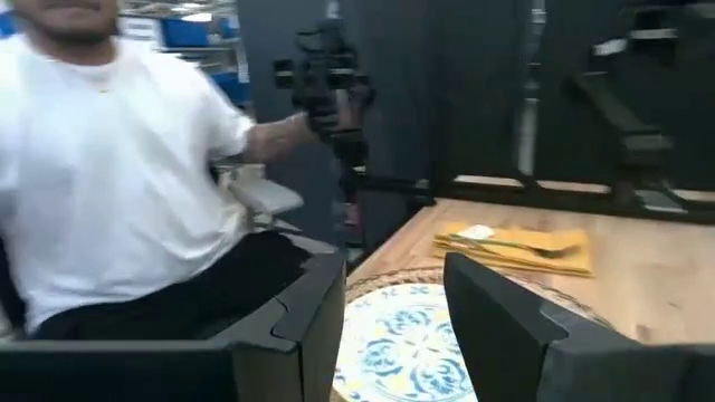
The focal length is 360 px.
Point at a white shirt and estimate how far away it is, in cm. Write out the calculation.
Pixel: (120, 221)
Edge pixels: (126, 42), (126, 299)
Size in the image = 299 − 42 = 257 px
Physical size ≈ 44.8 cm
Distance = focal length × physical size ÷ size in the image = 360 × 44.8 ÷ 257 = 62.8 cm
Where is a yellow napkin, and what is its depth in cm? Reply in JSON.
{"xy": [497, 256], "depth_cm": 54.9}
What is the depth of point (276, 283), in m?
0.732
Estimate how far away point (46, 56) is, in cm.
54.1
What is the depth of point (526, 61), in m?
1.008
